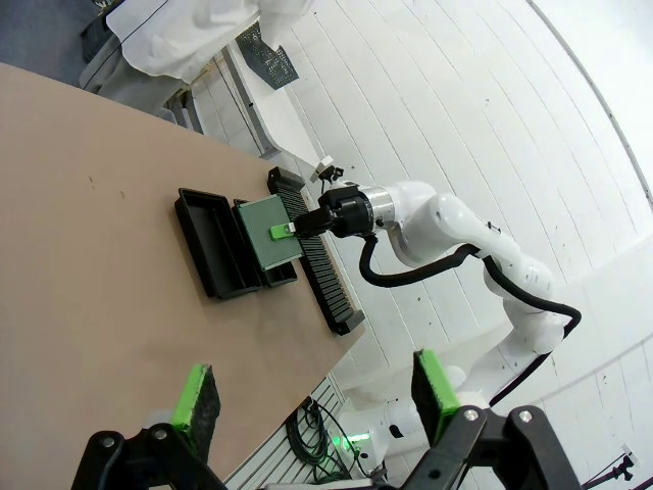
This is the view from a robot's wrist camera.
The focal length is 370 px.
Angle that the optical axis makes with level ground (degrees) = 17
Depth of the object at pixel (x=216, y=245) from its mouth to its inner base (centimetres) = 3
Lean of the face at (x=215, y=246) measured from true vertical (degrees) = 89
